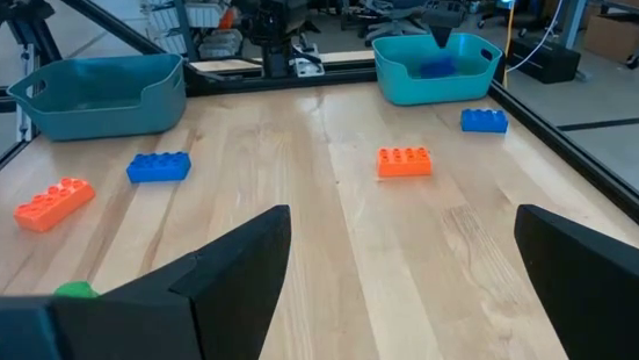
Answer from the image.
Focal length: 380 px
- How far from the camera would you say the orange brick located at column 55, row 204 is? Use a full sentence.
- The orange brick located at column 55, row 204 sits 37.8 centimetres from the camera.
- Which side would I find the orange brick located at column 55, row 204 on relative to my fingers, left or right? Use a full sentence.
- Relative to the gripper, the orange brick located at column 55, row 204 is on the left.
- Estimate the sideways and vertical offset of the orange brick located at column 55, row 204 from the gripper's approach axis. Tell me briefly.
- Shift 32.9 centimetres to the left and 12.3 centimetres down.
